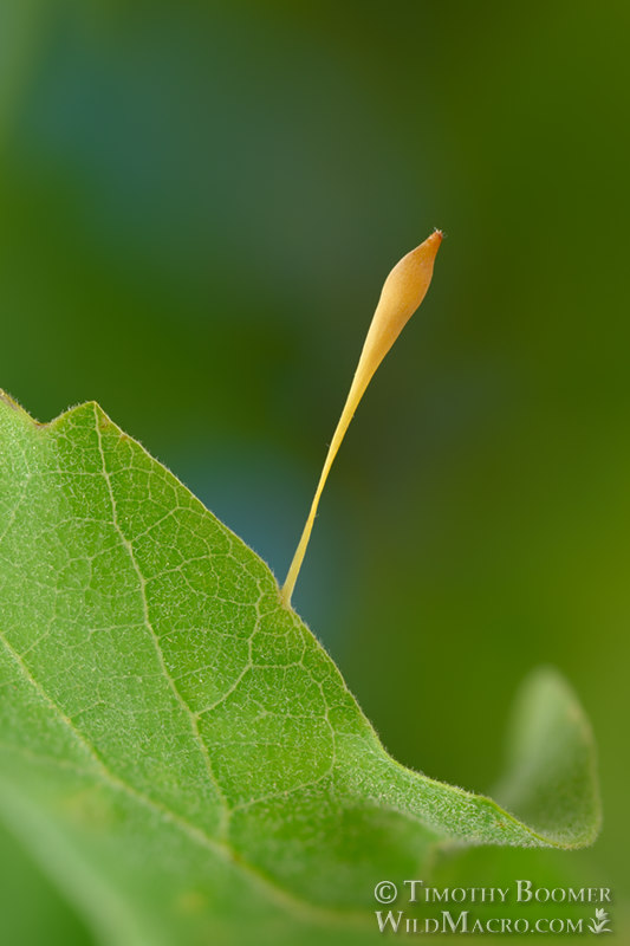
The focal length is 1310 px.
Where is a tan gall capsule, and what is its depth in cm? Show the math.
Location: (372, 354)
Edges: (280, 595), (436, 229)
Apparent size = √((436 − 280)² + (595 − 229)²) = 398 px
Physical size ≈ 1.2 cm
Depth = focal length × physical size ÷ apparent size = 1310 × 1.2 ÷ 398 = 3.9 cm
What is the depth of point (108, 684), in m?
0.035
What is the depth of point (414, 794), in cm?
3.7
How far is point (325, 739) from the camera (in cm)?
3.6
